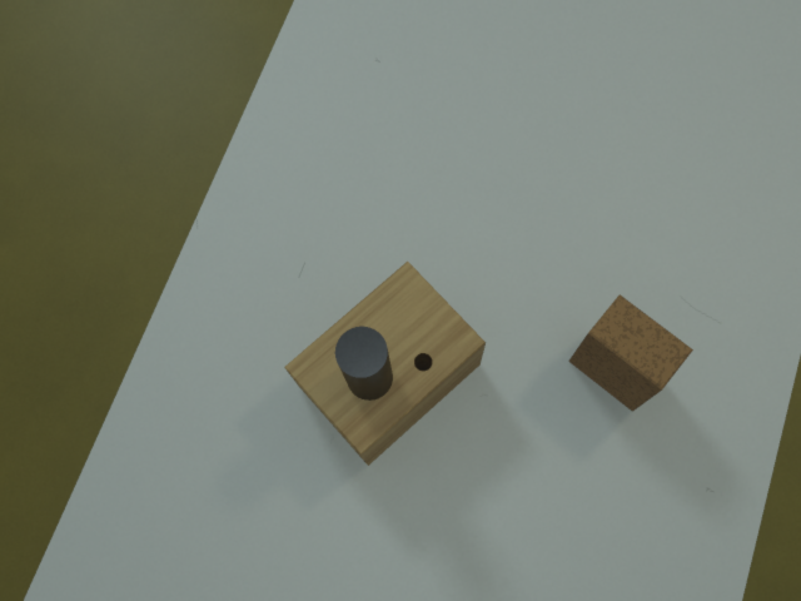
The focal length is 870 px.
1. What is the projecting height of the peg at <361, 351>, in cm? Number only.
4.5
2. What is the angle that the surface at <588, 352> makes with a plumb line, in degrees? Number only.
0
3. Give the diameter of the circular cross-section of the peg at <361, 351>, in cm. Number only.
1.8
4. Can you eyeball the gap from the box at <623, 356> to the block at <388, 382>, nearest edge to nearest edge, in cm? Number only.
3.9
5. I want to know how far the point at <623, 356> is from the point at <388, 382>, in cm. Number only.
9.1
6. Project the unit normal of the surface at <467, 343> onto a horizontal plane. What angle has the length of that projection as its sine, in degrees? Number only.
0
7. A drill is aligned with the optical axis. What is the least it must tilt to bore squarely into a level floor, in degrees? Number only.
17
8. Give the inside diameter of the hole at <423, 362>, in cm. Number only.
0.7
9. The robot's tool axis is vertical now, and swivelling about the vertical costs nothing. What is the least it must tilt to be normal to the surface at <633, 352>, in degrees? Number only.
0
